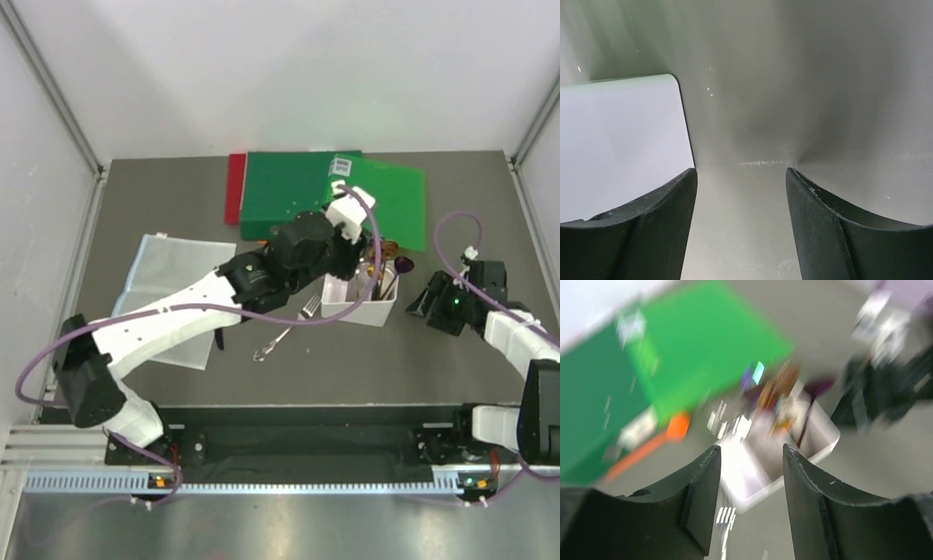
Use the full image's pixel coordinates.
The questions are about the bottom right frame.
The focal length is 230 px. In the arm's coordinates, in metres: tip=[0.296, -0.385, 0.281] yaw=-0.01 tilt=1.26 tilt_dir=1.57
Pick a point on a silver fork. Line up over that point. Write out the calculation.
Silver fork: at (725, 514)
Where the gripper would land: (758, 489)
Gap right in the image ≈ -0.057 m
Gap up in the image ≈ -0.042 m
Image right, in the arm's axes = (cos(yaw), sin(yaw)) = (cos(-0.01), sin(-0.01)) = (1.000, -0.010)
Image up, in the arm's axes = (-sin(yaw), cos(yaw)) = (0.010, 1.000)
Move = gap right × image right + gap up × image up = -0.057 × (1.000, -0.010) + (-0.042) × (0.010, 1.000) = (-0.057, -0.041) m
New position = tip + move = (0.296, -0.385) + (-0.057, -0.041) = (0.239, -0.426) m
Length of the move = √((-0.057)² + (-0.041)²) = 0.070 m
Already lined up (within 0.02 m)? 0.070 ≥ 0.02, so no
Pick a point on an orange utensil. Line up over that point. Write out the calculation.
Orange utensil: at (647, 448)
Where the gripper would land: (758, 489)
Gap right in the image ≈ -0.208 m
Gap up in the image ≈ 0.073 m
Image right, in the arm's axes = (cos(yaw), sin(yaw)) = (cos(-0.01), sin(-0.01)) = (1.000, -0.010)
Image up, in the arm's axes = (-sin(yaw), cos(yaw)) = (0.010, 1.000)
Move = gap right × image right + gap up × image up = -0.208 × (1.000, -0.010) + 0.073 × (0.010, 1.000) = (-0.207, 0.075) m
New position = tip + move = (0.296, -0.385) + (-0.207, 0.075) = (0.089, -0.310) m
Length of the move = √((-0.207)² + 0.075²) = 0.220 m
Already lined up (within 0.02 m)? 0.220 ≥ 0.02, so no
